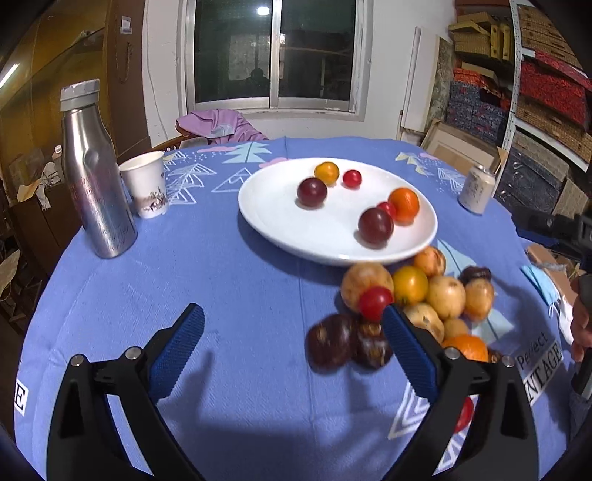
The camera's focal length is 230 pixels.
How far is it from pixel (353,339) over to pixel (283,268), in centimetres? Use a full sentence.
Measured in 3D, the distance from pixel (353,339) to pixel (283,268) is 11.0 cm.

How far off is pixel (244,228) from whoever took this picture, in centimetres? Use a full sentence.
Looking through the camera, pixel (244,228) is about 27.5 cm away.

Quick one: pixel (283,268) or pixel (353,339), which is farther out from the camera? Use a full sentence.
Of pixel (353,339) and pixel (283,268), the more distant from the viewpoint is pixel (283,268).

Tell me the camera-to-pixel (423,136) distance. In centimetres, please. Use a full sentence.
In this image, the depth of pixel (423,136) is roughly 136.3 cm.

